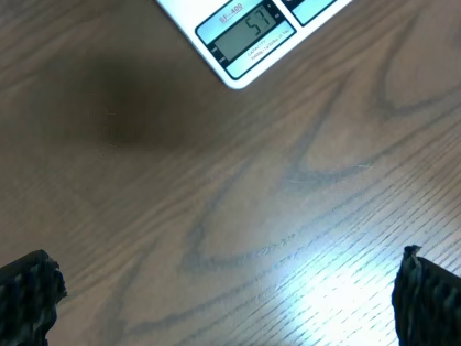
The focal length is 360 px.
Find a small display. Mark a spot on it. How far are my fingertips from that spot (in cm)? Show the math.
Where the fingertips would meet: at (226, 276), depth ≈ 9.5 cm
Small display: at (256, 23), depth ≈ 29.7 cm
Ahead = object depth − fingertip depth = 29.7 − 9.5 = 20.2 cm
Right of the fingertips ≈ 2.4 cm
Down from the fingertips ≈ -13.9 cm
Distance = √(ahead² + right² + down²) = √(20.2² + 2.4² + (-13.9)²) = 24.6 cm
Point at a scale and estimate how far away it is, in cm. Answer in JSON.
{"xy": [247, 4], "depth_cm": 29.7}
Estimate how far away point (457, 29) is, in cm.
30.8
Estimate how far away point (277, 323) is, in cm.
29.4
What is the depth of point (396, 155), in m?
0.301
